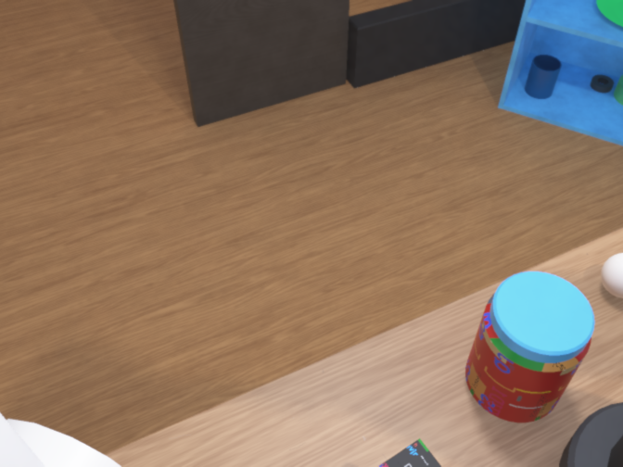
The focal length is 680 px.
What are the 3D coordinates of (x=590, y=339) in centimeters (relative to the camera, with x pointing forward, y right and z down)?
(50.1, 21.0, 8.0)

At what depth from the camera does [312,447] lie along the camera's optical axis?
54.3cm

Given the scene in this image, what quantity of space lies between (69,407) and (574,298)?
1097 mm

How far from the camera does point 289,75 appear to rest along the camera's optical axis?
1.872 meters

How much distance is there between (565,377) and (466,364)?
96 millimetres

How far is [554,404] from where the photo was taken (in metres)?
0.543

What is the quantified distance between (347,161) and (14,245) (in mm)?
826

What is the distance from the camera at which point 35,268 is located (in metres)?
1.548

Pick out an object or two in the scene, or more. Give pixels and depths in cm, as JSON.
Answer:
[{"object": "jar", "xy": [528, 346], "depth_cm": 47.6}]

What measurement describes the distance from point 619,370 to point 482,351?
0.510 feet

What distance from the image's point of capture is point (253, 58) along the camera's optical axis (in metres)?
1.780

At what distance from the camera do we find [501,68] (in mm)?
2049

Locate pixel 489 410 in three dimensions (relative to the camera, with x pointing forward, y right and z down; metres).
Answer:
(0.552, 0.147, 0.146)

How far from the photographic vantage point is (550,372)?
485 mm

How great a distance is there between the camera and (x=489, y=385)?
20.90 inches
